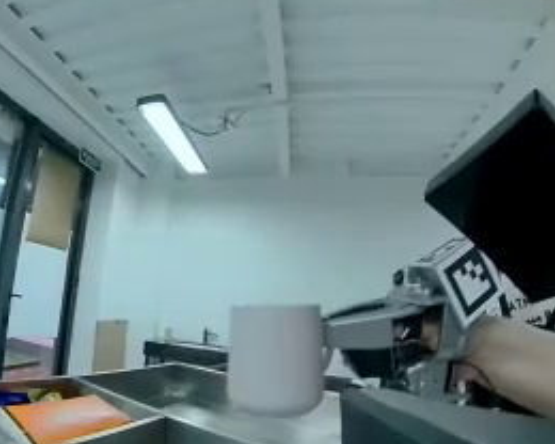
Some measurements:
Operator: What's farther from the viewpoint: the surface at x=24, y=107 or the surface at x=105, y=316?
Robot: the surface at x=105, y=316
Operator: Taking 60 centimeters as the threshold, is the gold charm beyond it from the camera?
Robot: not visible
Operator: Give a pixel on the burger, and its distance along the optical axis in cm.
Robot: not in frame
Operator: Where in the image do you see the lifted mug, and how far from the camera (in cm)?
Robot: x=276, y=357, 26 centimeters
